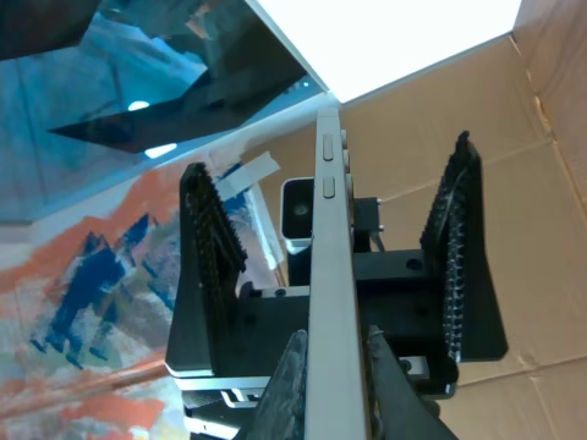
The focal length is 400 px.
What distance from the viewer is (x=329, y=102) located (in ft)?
2.663

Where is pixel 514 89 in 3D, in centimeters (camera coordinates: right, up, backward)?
(40.9, 24.1, -70.0)

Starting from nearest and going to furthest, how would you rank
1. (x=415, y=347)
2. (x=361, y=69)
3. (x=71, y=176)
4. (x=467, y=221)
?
(x=467, y=221), (x=415, y=347), (x=361, y=69), (x=71, y=176)

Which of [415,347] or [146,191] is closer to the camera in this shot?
[415,347]

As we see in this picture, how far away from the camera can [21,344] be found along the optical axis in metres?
1.048

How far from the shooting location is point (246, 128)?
2.853ft

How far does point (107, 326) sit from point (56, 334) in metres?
0.152

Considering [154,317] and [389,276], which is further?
[154,317]

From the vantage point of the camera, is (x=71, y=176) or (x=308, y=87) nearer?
(x=308, y=87)

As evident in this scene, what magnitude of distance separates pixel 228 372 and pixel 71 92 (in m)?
0.614

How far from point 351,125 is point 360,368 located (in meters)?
0.766

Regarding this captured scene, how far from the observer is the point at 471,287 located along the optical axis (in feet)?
0.427

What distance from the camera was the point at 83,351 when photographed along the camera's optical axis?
98.0cm

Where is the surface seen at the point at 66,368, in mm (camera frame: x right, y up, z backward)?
(-543, -358, -994)

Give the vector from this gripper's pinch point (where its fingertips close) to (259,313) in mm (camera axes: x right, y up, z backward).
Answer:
(-23, -10, -96)

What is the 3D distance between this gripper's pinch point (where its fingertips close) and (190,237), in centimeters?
7.1

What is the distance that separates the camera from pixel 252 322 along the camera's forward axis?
0.620ft

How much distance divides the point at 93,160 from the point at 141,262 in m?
0.246

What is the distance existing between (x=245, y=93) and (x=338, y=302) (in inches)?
28.87

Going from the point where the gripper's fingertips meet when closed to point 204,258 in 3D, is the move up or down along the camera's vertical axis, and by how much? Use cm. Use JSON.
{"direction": "up", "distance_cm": 2.0}

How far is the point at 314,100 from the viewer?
32.26 inches

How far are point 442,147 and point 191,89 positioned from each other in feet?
1.546

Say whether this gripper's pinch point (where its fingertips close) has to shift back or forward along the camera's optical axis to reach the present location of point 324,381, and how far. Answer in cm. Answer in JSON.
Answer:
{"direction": "back", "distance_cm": 2.3}

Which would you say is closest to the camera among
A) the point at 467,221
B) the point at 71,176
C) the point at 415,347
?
the point at 467,221

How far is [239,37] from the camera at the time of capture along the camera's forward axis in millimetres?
608

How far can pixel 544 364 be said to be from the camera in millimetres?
669

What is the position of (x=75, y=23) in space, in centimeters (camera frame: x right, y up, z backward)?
(-26.6, 24.1, -50.3)
